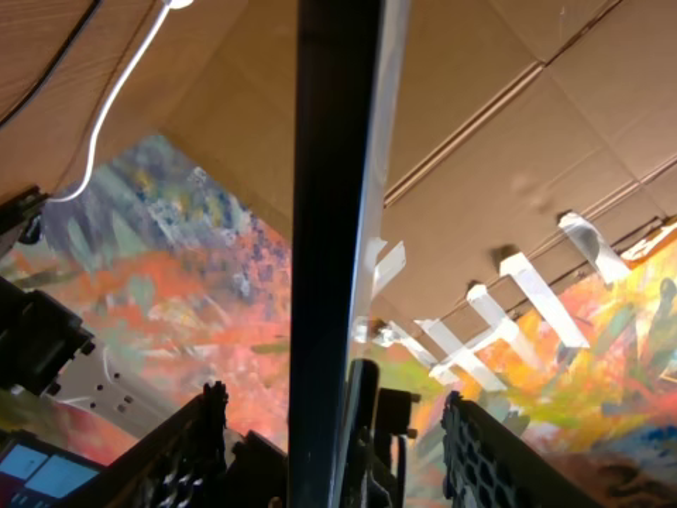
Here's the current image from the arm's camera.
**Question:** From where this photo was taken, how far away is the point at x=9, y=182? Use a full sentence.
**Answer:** The range from the camera to the point at x=9, y=182 is 0.477 meters.

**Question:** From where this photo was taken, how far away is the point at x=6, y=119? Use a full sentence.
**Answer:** The range from the camera to the point at x=6, y=119 is 0.378 meters.

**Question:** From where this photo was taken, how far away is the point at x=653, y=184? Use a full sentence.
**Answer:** The range from the camera to the point at x=653, y=184 is 0.872 meters.

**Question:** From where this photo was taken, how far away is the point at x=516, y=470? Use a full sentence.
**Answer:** The range from the camera to the point at x=516, y=470 is 0.064 meters.

